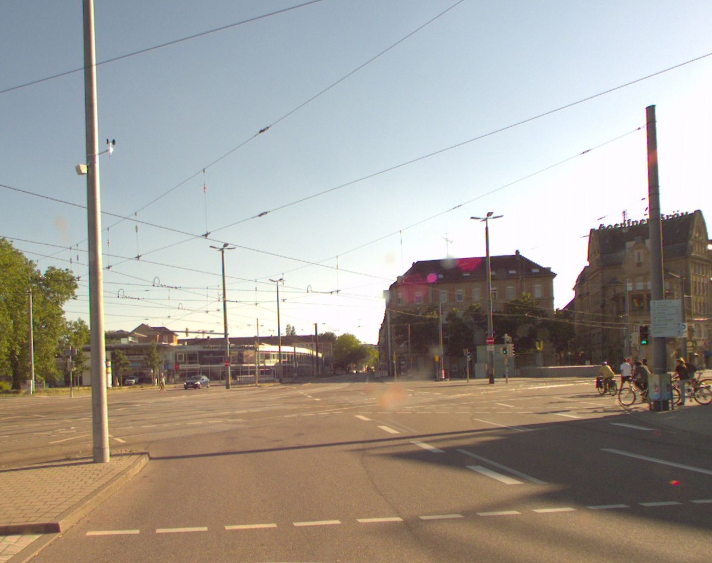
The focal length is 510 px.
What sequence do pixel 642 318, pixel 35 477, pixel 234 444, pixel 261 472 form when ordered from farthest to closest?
pixel 642 318, pixel 234 444, pixel 261 472, pixel 35 477

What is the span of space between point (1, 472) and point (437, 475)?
667cm

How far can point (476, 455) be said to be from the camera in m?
9.83

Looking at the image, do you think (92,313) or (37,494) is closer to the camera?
(37,494)

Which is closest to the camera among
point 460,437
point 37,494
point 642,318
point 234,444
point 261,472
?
point 37,494

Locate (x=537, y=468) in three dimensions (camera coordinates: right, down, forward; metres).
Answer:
(2.82, 2.97, 8.47)

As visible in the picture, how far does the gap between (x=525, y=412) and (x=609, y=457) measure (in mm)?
9283

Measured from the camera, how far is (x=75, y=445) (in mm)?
10187

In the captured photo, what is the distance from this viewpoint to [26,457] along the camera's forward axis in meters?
8.54

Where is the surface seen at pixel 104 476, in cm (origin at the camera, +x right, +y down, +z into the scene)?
(-348, 262, 630)

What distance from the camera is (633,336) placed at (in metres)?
28.3

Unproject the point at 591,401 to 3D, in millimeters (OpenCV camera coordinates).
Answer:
(10139, 5340, 24389)

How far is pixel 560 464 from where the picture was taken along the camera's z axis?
8966 mm

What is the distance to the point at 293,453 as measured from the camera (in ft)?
31.4

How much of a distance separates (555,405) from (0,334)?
55.3 meters

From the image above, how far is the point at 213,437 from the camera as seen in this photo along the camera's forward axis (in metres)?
11.4

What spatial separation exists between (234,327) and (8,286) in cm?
2759

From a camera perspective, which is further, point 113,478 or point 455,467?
point 455,467

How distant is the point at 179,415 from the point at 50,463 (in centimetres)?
1105

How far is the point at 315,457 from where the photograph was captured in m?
9.12

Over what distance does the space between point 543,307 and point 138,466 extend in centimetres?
7768

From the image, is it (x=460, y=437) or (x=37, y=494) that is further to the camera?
(x=460, y=437)

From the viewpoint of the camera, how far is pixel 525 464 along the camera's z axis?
29.2 ft
